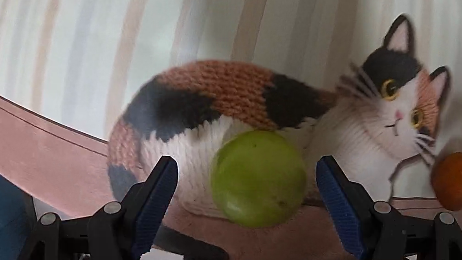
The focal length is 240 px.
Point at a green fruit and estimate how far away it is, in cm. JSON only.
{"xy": [258, 171], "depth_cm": 10.9}
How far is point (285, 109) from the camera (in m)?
0.158
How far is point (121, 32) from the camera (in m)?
0.147
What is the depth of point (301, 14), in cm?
15.3
